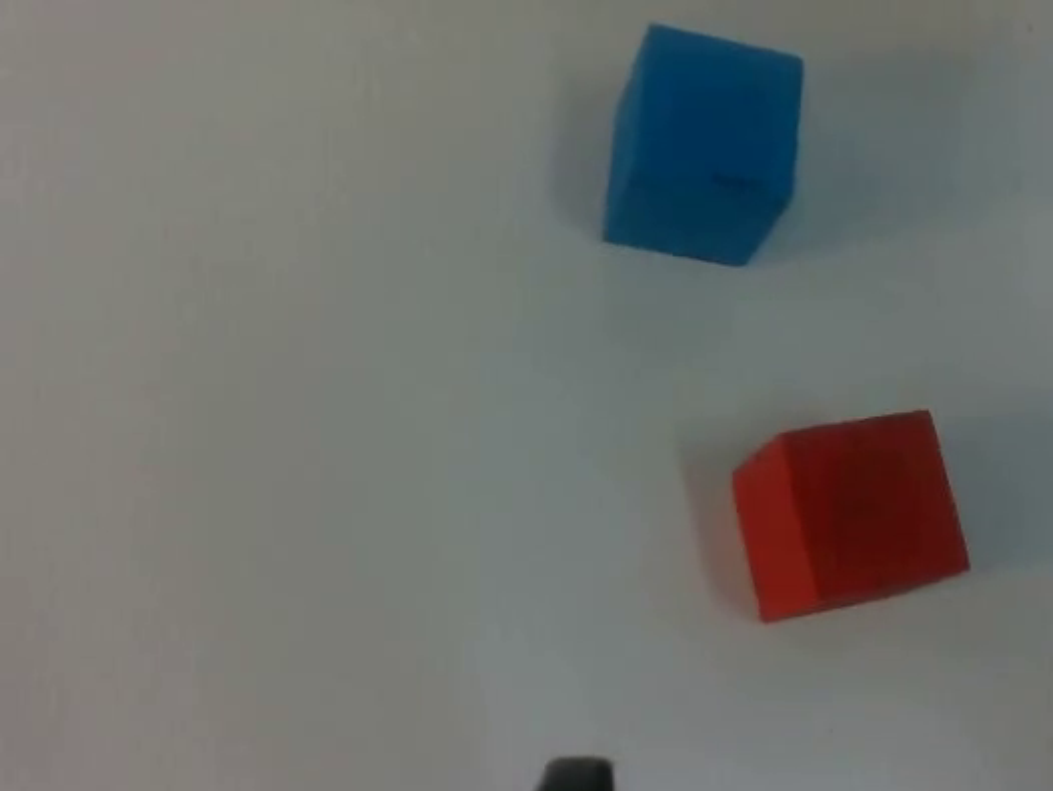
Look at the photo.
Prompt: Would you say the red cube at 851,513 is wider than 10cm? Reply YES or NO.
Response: NO

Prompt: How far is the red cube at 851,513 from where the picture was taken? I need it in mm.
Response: About 342mm

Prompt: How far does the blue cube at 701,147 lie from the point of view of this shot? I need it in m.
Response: About 0.359m

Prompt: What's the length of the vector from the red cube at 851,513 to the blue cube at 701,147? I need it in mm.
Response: About 115mm

